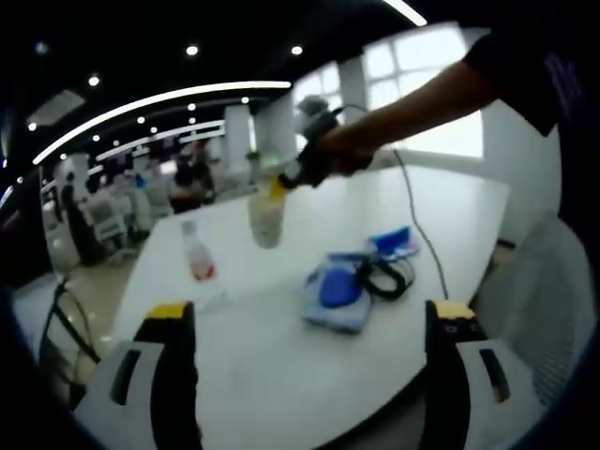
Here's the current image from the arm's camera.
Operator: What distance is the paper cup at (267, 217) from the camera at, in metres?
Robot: roughly 0.307 m
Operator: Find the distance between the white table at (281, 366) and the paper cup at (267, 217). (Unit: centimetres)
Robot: roughly 22.4 cm
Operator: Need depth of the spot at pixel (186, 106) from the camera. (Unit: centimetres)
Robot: roughly 388.3 cm
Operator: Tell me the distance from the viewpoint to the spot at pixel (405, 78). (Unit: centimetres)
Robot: roughly 198.8 cm
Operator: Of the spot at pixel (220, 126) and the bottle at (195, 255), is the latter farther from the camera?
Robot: no
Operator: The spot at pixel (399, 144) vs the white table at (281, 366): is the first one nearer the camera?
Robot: no
